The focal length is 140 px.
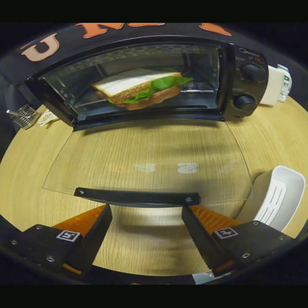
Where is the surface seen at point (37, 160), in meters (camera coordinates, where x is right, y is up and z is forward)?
(-0.331, -0.016, 0.299)

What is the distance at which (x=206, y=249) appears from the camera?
0.072 meters

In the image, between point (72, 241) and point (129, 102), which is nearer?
point (72, 241)

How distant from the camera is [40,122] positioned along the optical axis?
1.264ft

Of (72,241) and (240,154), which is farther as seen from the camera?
(240,154)

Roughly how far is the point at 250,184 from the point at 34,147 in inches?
22.16

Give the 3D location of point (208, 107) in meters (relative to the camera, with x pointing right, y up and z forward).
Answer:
(0.091, 0.089, 0.211)

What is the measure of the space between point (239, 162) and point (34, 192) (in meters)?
0.454

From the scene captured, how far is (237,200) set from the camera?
162 millimetres

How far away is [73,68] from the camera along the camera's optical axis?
0.179 m

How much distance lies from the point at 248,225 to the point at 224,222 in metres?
0.023

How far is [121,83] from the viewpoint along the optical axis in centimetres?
18.7

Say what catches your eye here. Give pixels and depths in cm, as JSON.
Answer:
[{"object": "toaster oven", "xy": [244, 81], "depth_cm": 13.0}, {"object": "table", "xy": [38, 171], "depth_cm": 27.8}]

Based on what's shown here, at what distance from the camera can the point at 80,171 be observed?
24.1 cm

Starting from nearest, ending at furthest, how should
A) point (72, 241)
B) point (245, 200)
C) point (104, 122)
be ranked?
1. point (72, 241)
2. point (245, 200)
3. point (104, 122)

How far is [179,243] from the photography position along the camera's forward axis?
0.497ft

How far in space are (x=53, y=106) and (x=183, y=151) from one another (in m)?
0.252

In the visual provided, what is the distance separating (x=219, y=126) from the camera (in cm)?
22.2
